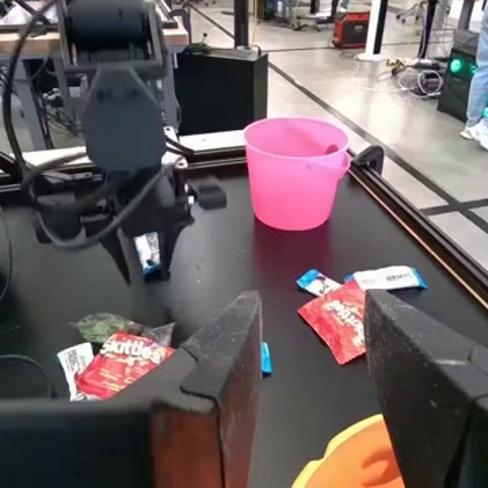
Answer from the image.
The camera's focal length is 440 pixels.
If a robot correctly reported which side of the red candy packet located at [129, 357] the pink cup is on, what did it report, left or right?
right
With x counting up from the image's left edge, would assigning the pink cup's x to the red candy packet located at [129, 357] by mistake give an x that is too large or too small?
too large
